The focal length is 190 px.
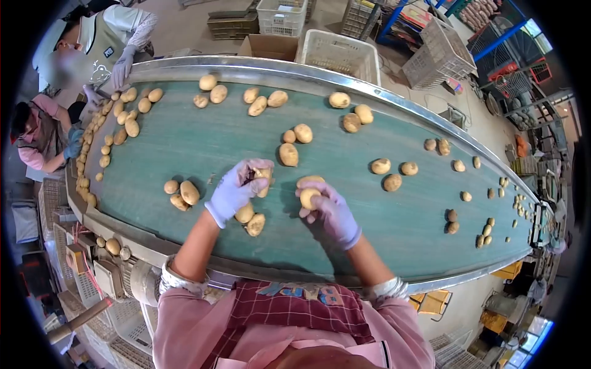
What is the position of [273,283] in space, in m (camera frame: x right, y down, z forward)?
(-0.041, 0.182, 0.314)

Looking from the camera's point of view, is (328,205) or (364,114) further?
(364,114)

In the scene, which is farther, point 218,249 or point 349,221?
point 218,249

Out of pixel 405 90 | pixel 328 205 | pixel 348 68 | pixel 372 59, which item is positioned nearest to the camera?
pixel 328 205

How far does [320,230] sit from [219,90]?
44.5 cm

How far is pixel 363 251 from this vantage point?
0.35 meters

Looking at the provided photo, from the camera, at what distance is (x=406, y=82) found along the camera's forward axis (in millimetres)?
1689

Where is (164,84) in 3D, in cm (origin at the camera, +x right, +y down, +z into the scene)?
(-42.8, -32.4, 44.2)

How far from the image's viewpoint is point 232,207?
0.32 m

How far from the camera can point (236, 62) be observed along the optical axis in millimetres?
419

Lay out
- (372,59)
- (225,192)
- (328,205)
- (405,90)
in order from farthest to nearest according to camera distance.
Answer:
(405,90)
(372,59)
(328,205)
(225,192)

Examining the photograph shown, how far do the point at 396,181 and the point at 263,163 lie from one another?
354 mm

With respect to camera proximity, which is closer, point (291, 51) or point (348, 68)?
point (291, 51)

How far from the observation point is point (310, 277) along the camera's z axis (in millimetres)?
440

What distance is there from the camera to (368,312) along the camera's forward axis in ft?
0.78

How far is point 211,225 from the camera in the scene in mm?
307

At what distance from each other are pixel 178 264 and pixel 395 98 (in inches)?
26.95

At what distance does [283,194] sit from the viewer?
1.515 feet

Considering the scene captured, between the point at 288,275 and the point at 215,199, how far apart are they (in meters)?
0.26

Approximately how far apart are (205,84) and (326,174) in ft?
1.34

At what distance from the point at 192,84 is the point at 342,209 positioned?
53.8 cm

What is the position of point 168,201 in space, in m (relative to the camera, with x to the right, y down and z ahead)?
(-0.342, 0.044, 0.424)

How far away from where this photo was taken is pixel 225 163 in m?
0.45
